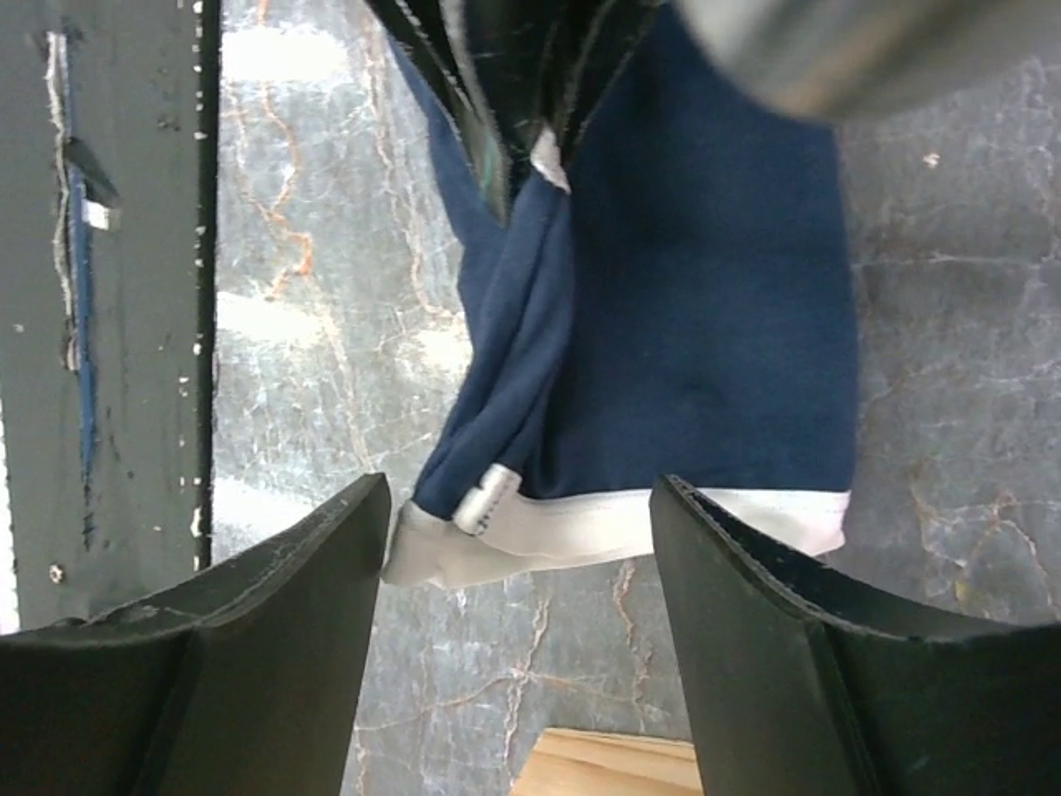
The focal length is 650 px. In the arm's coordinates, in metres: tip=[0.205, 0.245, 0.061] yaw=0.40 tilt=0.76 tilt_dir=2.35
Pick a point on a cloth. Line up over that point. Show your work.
Cloth: pixel (657, 302)
Where the gripper would land: (518, 490)
Error right in the picture ~ 0.024 m
Error up in the picture ~ 0.042 m
Picture right, in the arm's axes = (cos(yaw), sin(yaw)) = (cos(0.40), sin(0.40)) = (0.921, 0.389)
Picture up, in the arm's axes = (-sin(yaw), cos(yaw)) = (-0.389, 0.921)
Move = error right * picture right + error up * picture up = 0.024 * (0.921, 0.389) + 0.042 * (-0.389, 0.921) = (0.006, 0.048) m
Target = tip + move = (0.205, 0.245) + (0.006, 0.048) = (0.211, 0.293) m
Length of the move = sqrt(0.006**2 + 0.048**2) = 0.048 m
Lined up before the move (within 0.02 m)? 0.048 >= 0.02, so no
